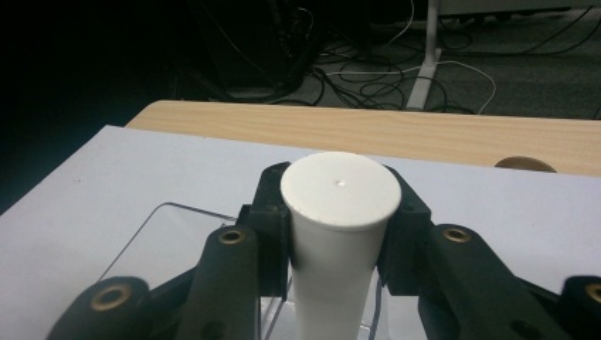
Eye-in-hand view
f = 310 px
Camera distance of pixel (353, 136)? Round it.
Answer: Pixel (353, 136) is at a depth of 35 cm.
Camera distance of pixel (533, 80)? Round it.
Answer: Pixel (533, 80) is at a depth of 119 cm.
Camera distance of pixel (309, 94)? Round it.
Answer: Pixel (309, 94) is at a depth of 149 cm.
